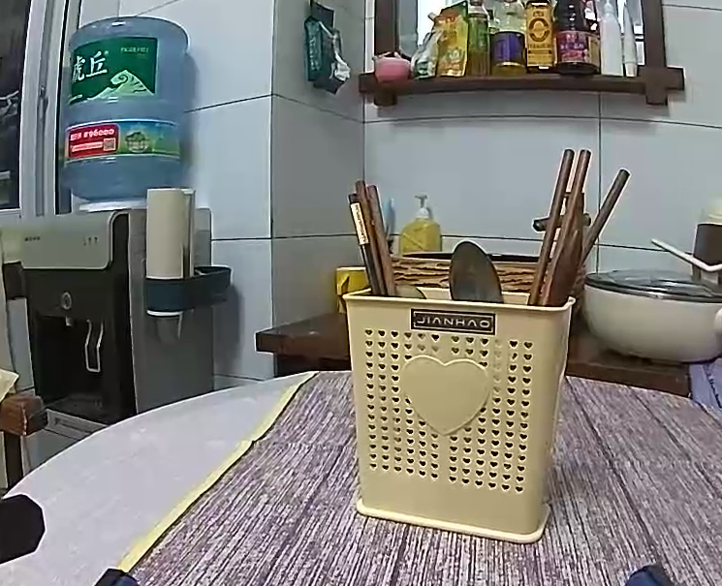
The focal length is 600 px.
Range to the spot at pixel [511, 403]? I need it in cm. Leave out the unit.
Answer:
35.0
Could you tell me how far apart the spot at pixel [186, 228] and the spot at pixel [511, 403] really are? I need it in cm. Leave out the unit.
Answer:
84.7
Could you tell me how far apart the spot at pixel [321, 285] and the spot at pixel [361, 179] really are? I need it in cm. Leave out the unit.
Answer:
32.8
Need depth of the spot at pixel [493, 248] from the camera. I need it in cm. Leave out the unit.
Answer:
140.8
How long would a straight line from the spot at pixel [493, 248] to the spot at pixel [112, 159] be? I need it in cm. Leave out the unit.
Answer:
87.6
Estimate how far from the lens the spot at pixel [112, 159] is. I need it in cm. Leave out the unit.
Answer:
109.4
